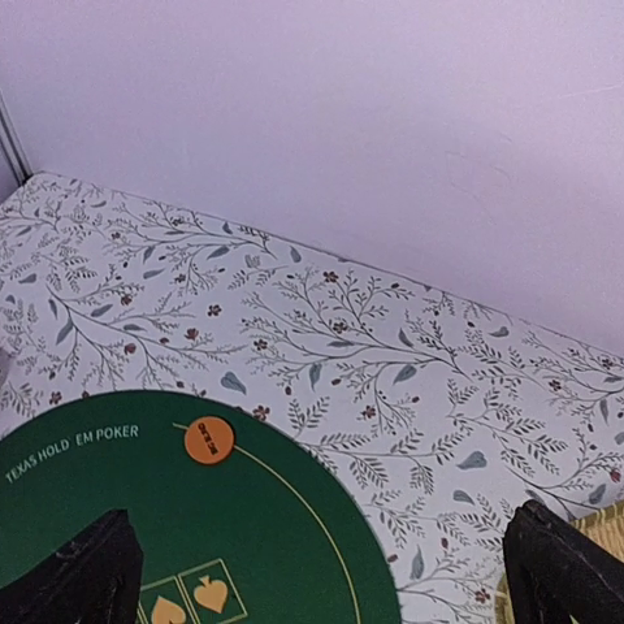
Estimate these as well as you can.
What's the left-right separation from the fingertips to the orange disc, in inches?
Something like 4.1 inches to the left.
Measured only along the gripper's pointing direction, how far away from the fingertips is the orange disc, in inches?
Approximately 10.0 inches.
